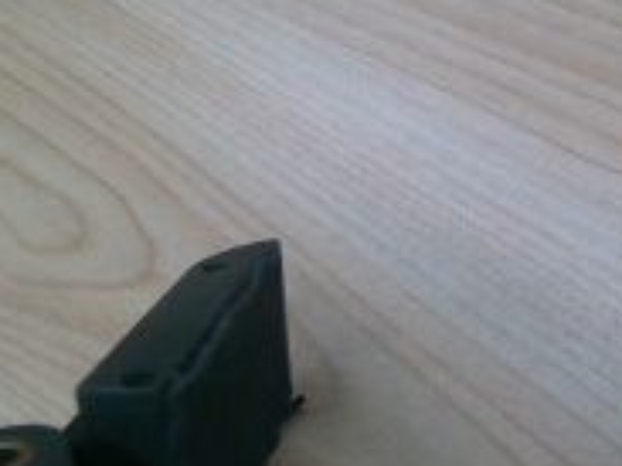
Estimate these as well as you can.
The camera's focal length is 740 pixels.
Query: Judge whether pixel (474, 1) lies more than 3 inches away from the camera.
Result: yes
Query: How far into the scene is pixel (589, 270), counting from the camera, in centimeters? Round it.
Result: Maybe 11 centimeters.
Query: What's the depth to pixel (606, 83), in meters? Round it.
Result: The depth is 0.12 meters.
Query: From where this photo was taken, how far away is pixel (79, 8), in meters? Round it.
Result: Roughly 0.16 meters.
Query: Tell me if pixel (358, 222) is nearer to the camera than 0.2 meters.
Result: yes
